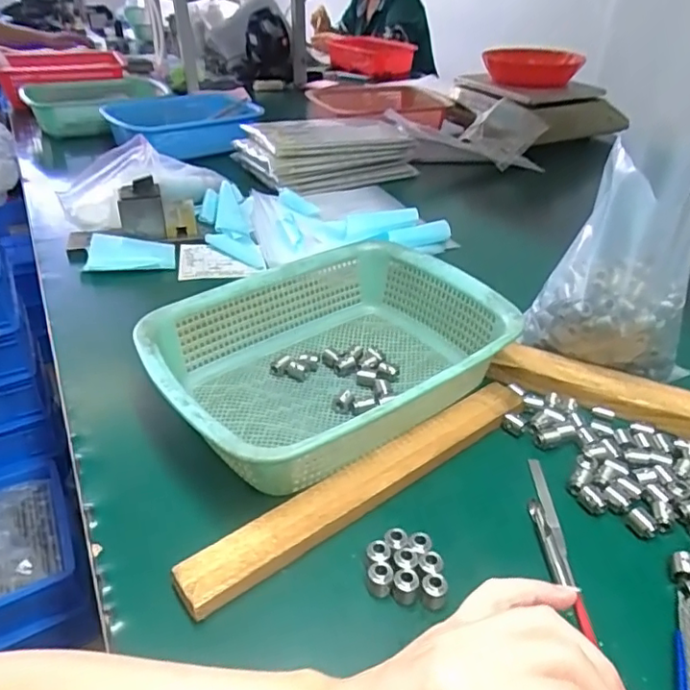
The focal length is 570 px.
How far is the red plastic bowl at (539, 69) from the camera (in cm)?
121.1
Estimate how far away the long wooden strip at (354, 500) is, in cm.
43.3
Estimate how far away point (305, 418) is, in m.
0.47
